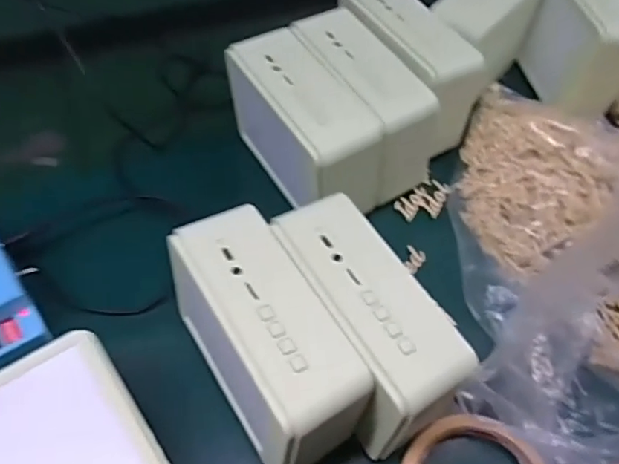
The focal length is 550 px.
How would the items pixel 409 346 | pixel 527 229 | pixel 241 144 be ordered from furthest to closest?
pixel 241 144 > pixel 527 229 > pixel 409 346

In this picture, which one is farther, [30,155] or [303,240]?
[30,155]

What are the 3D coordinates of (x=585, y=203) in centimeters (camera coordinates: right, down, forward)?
(23.7, -2.5, 46.0)

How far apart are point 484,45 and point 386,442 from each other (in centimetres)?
34.4

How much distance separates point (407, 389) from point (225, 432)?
141mm

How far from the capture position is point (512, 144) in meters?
0.490

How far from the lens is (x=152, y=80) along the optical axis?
51.0cm

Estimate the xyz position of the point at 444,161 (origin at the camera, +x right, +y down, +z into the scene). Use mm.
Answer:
(123, -65, 496)

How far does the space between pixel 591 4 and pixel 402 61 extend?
0.685 feet

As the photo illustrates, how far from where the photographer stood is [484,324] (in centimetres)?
39.9

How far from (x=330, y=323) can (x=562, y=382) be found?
0.193 meters

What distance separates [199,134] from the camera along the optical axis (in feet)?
1.668

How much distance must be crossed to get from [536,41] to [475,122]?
0.133 m

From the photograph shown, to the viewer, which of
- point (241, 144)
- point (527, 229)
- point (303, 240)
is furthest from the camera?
point (241, 144)

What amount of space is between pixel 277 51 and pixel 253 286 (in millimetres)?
208

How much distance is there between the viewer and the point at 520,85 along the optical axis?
57.6 cm

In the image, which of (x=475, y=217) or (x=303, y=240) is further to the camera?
(x=475, y=217)

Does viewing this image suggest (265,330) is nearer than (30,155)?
Yes

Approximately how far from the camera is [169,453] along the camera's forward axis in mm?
348

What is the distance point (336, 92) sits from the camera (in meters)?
0.402

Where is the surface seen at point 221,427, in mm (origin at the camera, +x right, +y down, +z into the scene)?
(-56, 126, 360)

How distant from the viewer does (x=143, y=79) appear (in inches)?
20.03

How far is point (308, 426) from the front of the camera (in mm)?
269
